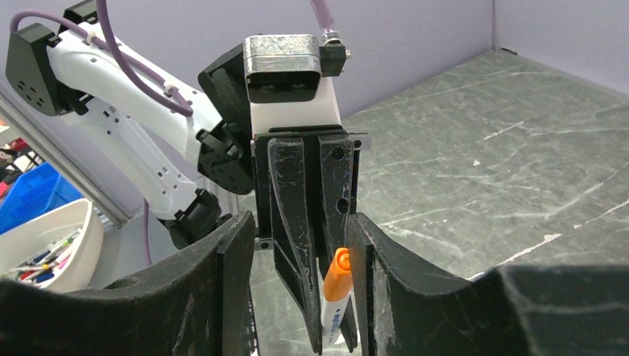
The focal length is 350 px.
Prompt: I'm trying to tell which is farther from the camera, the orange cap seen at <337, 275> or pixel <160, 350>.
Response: the orange cap seen at <337, 275>

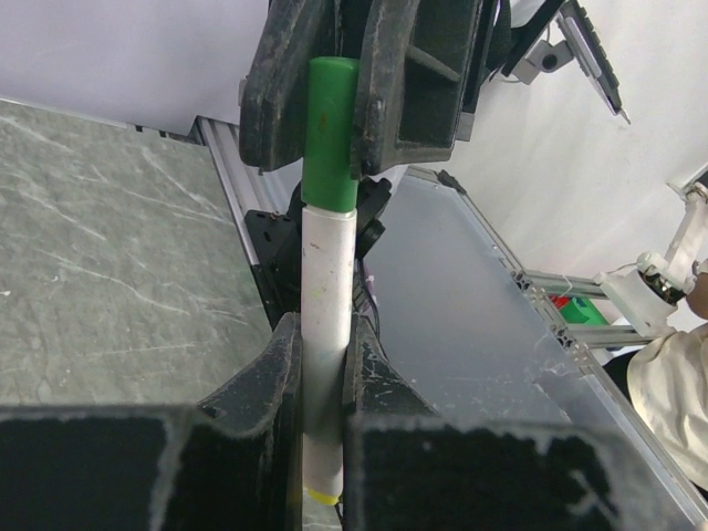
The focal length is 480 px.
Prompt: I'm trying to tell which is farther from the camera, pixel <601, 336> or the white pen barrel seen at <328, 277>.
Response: pixel <601, 336>

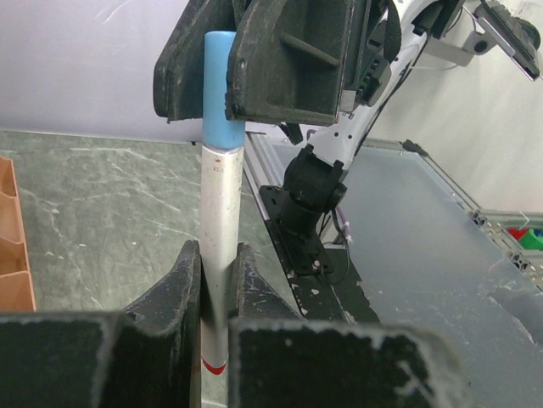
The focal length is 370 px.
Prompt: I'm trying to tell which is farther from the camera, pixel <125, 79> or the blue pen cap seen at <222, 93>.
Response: pixel <125, 79>

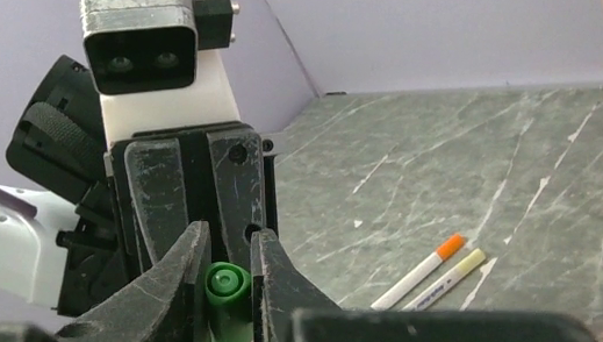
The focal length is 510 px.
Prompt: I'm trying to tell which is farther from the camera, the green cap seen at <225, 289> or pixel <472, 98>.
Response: pixel <472, 98>

